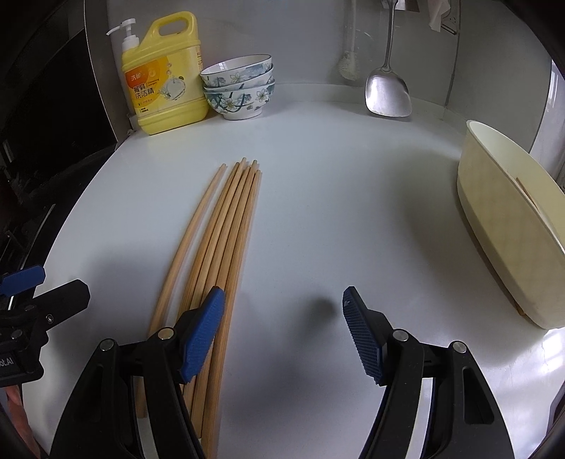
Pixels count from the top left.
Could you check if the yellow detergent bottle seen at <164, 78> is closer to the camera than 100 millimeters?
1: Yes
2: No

2: No

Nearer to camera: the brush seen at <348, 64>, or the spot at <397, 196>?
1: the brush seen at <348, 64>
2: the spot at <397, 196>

2: the spot at <397, 196>

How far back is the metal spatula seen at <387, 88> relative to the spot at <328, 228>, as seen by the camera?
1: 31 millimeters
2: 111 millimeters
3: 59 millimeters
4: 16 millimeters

2: 111 millimeters

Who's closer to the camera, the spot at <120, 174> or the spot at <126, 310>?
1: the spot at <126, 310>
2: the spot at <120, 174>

1: the spot at <126, 310>

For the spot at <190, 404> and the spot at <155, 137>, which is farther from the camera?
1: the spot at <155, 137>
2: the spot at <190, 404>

1: the spot at <155, 137>

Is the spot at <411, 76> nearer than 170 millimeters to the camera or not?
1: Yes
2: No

2: No

